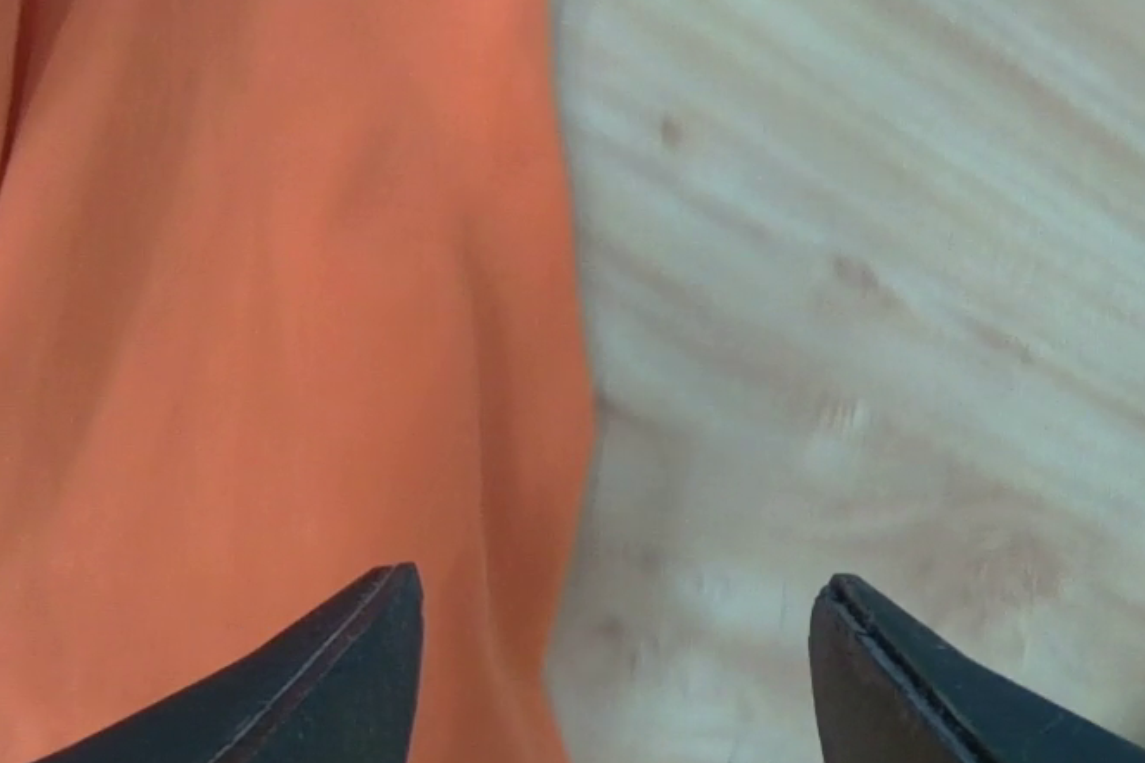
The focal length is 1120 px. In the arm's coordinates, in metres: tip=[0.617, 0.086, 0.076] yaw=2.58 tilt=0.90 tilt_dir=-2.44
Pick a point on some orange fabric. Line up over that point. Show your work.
Orange fabric: at (50, 285)
Where the gripper would land: (516, 564)
Gap right in the picture ≈ -0.073 m
Gap up in the picture ≈ 0.046 m
Picture right, in the arm's axes = (cos(yaw), sin(yaw)) = (cos(2.58), sin(2.58)) = (-0.846, 0.533)
Picture up, in the arm's axes = (-sin(yaw), cos(yaw)) = (-0.533, -0.846)
Move = gap right * picture right + gap up * picture up = -0.073 * (-0.846, 0.533) + 0.046 * (-0.533, -0.846) = (0.037, -0.078) m
Target = tip + move = (0.617, 0.086) + (0.037, -0.078) = (0.654, 0.008) m
Distance to move = sqrt(0.037^2 + (-0.078)^2) = 0.086 m
Lined up before the move (within 0.02 m)? 0.086 >= 0.02, so no
